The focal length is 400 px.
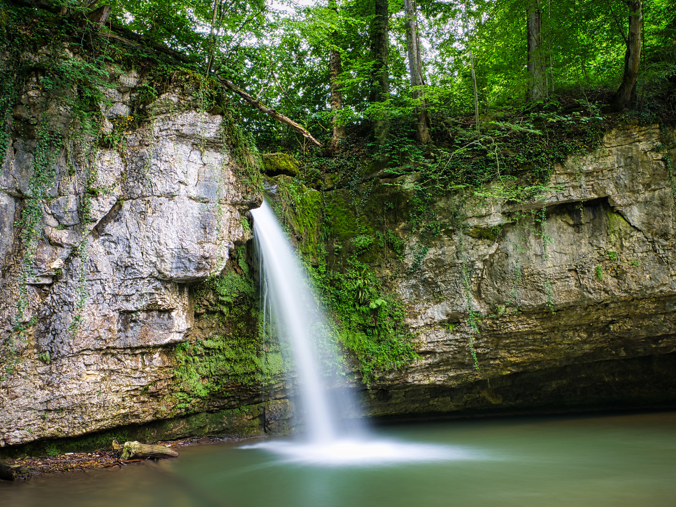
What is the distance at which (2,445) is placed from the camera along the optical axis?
5674mm

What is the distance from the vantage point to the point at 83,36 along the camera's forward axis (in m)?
6.53

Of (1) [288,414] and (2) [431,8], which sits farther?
(2) [431,8]

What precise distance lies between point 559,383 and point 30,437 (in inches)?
410

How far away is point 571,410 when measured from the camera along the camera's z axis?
31.8 feet

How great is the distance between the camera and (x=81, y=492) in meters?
4.80

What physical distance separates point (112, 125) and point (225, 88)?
2707 millimetres

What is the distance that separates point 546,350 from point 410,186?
449 centimetres

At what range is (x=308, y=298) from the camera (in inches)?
327

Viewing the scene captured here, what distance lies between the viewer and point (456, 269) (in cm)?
808

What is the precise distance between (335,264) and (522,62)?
7118mm

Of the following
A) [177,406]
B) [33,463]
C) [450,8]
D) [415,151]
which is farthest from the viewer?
[450,8]

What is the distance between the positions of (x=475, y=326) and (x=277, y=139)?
6928 mm

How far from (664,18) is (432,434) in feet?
35.5

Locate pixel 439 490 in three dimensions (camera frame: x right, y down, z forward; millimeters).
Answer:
(1210, 2832, 4685)

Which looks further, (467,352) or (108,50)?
(467,352)

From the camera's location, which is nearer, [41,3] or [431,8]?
[41,3]

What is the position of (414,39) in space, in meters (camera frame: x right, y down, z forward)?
(1.83, -5.10, 9.37)

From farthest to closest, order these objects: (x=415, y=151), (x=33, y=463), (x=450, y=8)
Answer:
(x=450, y=8) > (x=415, y=151) > (x=33, y=463)

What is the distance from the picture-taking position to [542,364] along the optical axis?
8.51m

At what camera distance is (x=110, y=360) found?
633cm

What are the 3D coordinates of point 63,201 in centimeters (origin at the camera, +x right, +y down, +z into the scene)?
(-417, -80, 614)

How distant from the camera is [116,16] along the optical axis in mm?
8063
